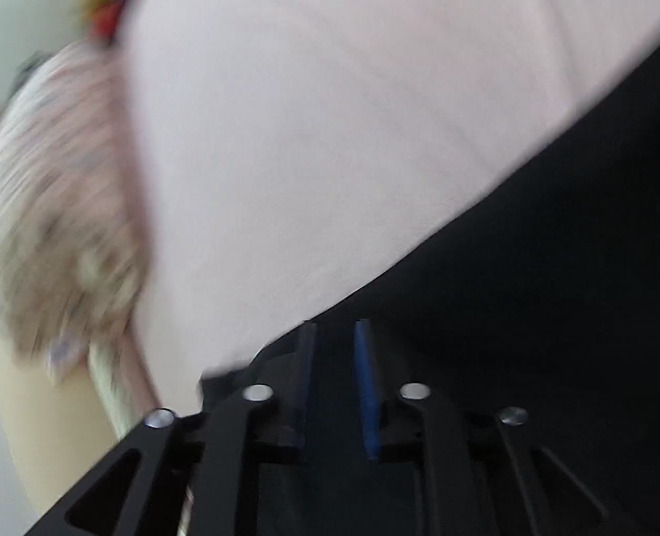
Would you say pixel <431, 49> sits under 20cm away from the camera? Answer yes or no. yes
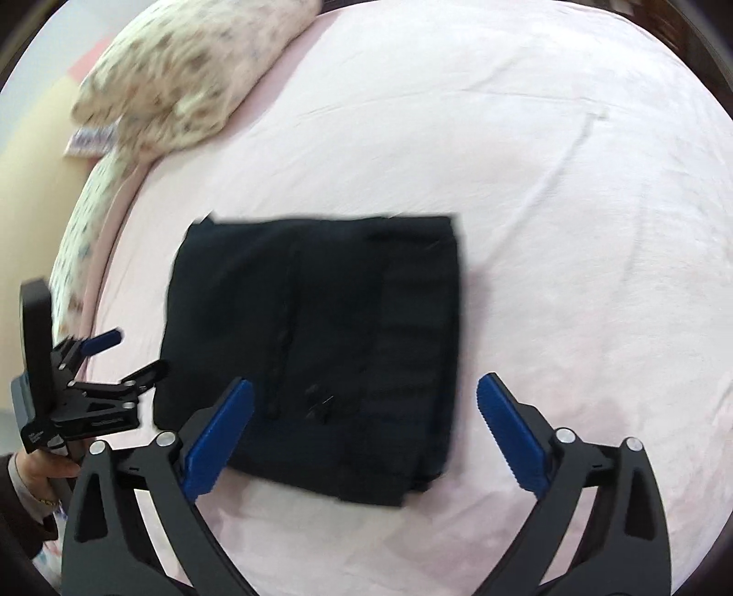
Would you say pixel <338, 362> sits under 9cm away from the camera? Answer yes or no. no
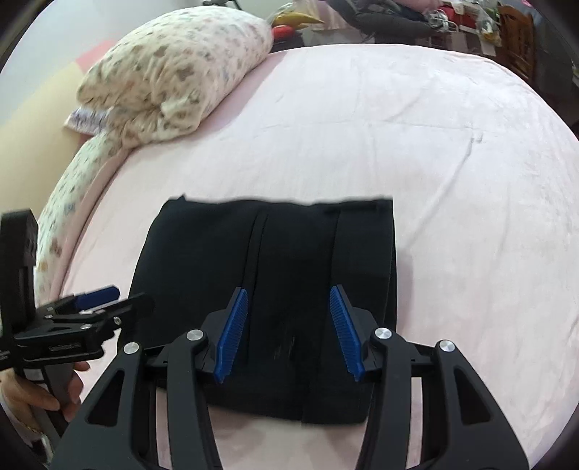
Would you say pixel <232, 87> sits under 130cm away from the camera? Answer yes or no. yes
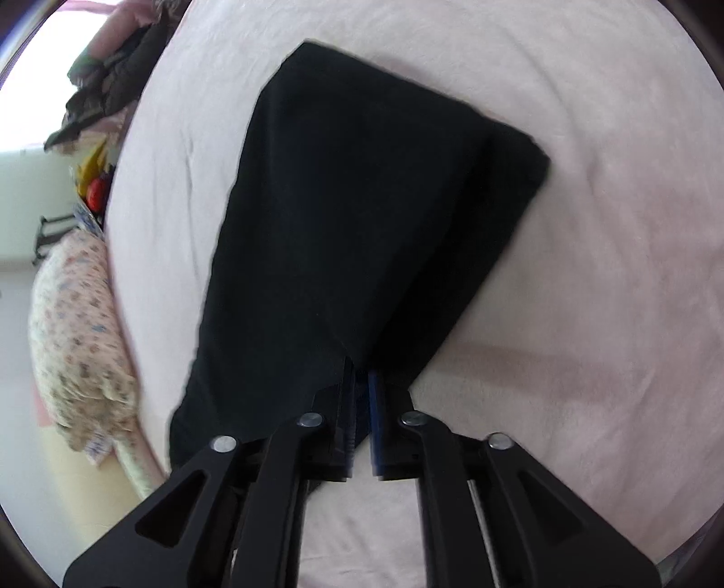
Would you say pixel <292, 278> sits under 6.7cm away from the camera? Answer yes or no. no
